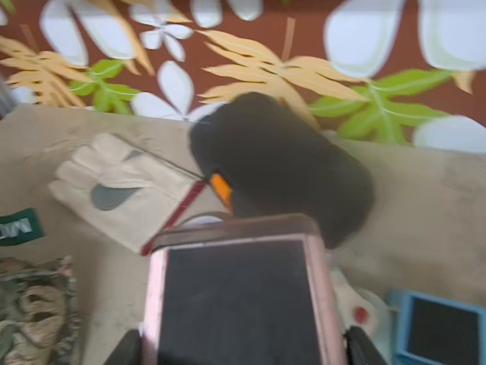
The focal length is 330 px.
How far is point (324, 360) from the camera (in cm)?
8.0
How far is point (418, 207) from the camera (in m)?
0.391
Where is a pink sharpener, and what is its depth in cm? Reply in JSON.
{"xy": [238, 278], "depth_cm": 9.5}
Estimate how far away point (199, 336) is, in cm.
8.6
